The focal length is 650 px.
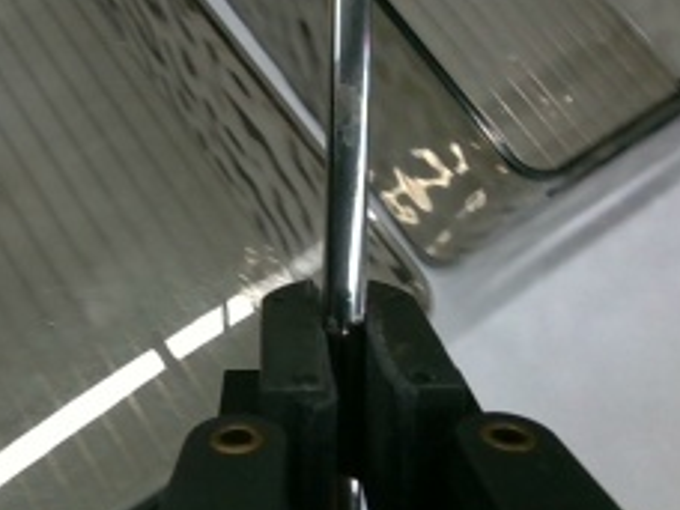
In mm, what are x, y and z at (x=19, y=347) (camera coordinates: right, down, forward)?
(-106, 30, 204)

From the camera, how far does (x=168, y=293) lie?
0.220 metres

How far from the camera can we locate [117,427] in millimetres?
201

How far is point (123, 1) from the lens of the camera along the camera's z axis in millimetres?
230

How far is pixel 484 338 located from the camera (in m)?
0.239

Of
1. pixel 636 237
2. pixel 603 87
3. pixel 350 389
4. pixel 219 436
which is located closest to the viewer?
pixel 219 436

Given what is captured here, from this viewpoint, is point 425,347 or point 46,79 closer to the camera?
point 425,347

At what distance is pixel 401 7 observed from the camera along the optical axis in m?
0.284

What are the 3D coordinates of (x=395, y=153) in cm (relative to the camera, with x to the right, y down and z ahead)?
(1.8, -3.3, 21.9)

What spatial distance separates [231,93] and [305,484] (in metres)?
0.141

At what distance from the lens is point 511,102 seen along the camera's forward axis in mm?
277

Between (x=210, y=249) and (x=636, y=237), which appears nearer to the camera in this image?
(x=210, y=249)

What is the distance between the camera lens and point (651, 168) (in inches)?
11.02

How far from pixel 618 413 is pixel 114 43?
0.235 m

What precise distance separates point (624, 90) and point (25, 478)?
277 mm

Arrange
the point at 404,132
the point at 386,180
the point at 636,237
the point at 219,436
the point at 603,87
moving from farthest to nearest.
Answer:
the point at 603,87, the point at 636,237, the point at 386,180, the point at 404,132, the point at 219,436

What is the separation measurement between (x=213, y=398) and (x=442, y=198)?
9.9cm

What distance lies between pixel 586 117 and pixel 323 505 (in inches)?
9.68

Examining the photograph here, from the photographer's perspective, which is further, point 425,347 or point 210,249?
point 210,249

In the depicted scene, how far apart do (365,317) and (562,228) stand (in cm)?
18.5

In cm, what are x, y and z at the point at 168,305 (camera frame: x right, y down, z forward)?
(-5.9, 1.8, 21.8)

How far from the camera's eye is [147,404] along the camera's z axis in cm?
20.5

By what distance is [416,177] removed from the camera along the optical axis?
217mm
